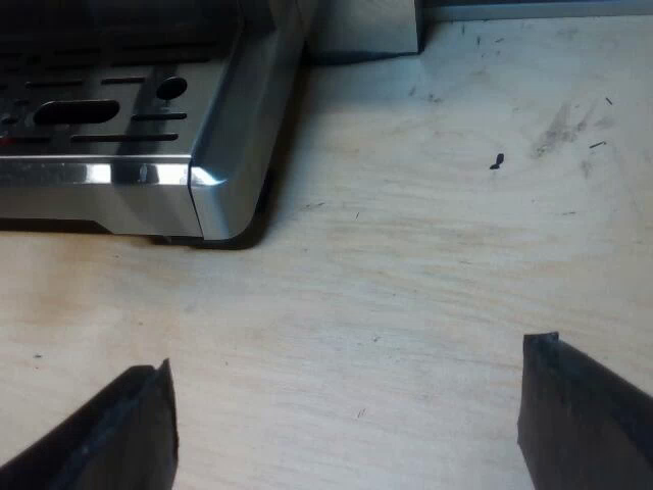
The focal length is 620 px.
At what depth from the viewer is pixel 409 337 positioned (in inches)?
12.28

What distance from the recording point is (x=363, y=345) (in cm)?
31.4

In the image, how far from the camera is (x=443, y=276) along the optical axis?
1.079 feet

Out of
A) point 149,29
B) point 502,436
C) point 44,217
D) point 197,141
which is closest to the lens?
point 502,436

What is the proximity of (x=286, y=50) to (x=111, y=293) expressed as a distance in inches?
7.28

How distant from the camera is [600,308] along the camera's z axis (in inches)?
11.92

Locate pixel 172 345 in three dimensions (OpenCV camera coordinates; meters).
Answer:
(-0.087, 0.048, 0.334)

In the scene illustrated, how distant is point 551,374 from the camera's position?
0.313ft

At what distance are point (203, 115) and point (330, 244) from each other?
0.100m

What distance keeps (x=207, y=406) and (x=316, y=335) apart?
0.212 ft

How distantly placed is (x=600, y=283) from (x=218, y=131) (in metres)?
0.214

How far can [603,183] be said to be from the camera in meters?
0.345

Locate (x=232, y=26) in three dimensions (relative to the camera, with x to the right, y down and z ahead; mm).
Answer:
(-64, -143, 390)

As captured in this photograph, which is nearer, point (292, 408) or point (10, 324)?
point (292, 408)

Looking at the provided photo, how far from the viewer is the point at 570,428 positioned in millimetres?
91

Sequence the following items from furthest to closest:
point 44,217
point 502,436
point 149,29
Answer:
point 149,29 → point 44,217 → point 502,436

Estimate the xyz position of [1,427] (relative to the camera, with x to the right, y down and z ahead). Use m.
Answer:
(-0.172, 0.088, 0.324)

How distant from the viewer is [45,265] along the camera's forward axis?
38.3cm

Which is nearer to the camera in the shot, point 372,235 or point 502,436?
point 502,436

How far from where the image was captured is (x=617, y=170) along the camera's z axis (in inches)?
13.68

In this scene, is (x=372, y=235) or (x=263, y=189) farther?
(x=263, y=189)

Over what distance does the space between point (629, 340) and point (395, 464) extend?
0.402ft

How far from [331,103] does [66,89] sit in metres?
0.166
